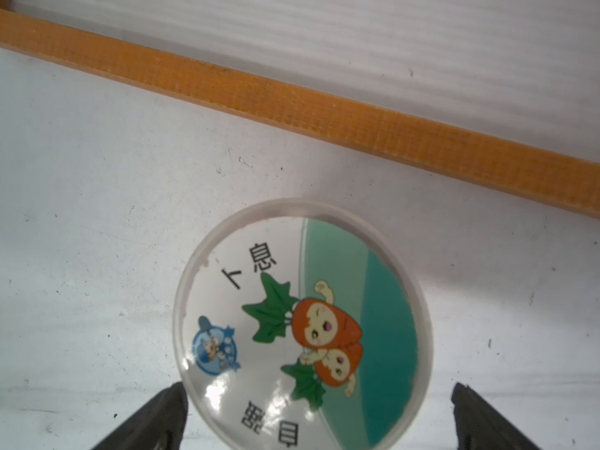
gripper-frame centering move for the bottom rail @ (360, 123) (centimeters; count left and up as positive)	-2.1, 7.7
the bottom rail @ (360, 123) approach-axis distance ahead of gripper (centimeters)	9.4
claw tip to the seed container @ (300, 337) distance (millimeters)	27
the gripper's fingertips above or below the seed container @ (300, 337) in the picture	below
